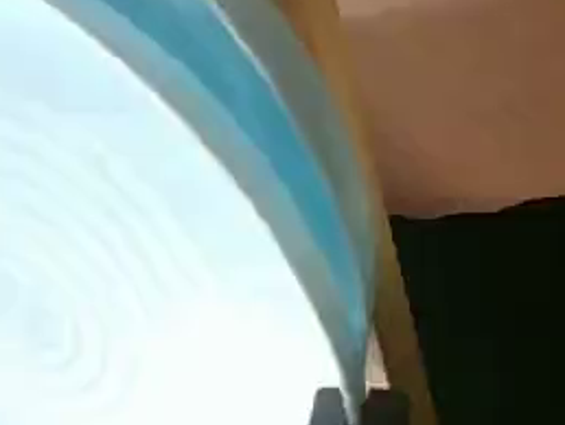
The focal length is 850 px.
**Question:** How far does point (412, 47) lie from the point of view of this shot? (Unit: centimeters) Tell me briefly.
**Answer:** The camera is separated from point (412, 47) by 51.2 cm.

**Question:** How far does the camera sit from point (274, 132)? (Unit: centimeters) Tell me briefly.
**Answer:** The range from the camera to point (274, 132) is 14.2 cm.

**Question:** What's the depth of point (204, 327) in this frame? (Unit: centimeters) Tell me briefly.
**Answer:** The distance from the camera to point (204, 327) is 17.2 cm.

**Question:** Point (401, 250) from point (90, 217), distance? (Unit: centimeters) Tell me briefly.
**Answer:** The direct distance between point (401, 250) and point (90, 217) works out to 68.4 cm.

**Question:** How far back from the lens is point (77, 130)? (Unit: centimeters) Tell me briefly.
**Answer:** Relative to the camera, point (77, 130) sits at a depth of 16.0 cm.

